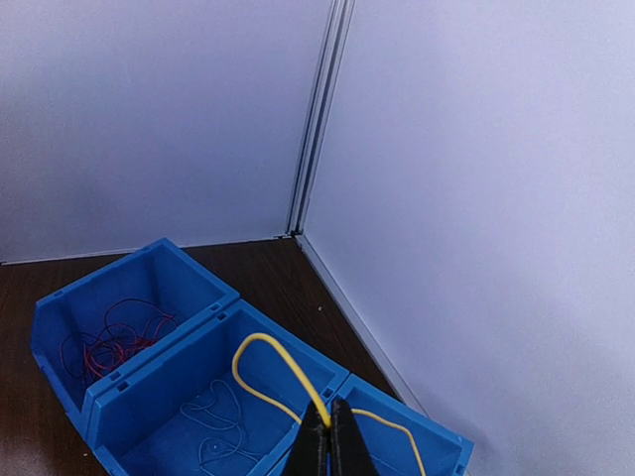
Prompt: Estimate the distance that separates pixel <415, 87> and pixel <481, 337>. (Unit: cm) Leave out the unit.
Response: 33.0

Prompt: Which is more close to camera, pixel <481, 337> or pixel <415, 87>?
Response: pixel <481, 337>

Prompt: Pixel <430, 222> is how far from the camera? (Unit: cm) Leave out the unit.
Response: 42.0

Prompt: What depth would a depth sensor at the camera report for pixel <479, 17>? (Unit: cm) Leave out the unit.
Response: 30.2

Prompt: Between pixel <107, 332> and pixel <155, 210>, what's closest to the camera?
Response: pixel <107, 332>

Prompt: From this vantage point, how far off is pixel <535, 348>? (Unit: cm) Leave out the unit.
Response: 28.8

